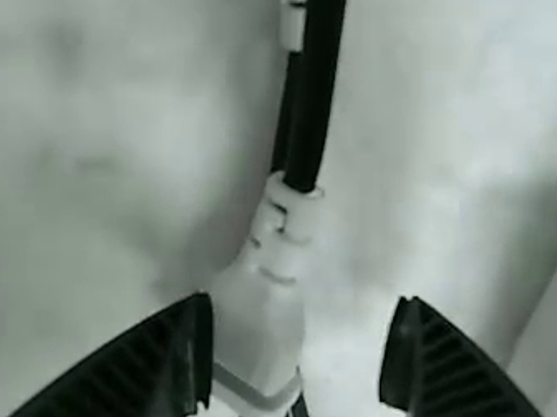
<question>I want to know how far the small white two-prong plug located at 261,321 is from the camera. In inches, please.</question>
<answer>Estimated at 4.9 inches.</answer>
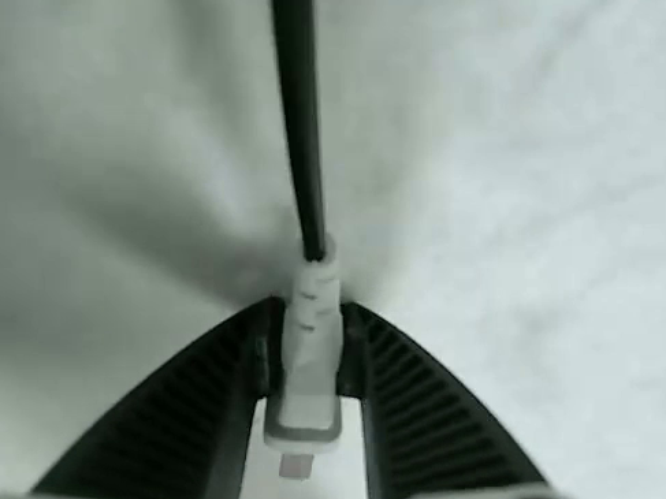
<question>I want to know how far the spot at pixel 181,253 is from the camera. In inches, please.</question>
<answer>Estimated at 4.6 inches.</answer>
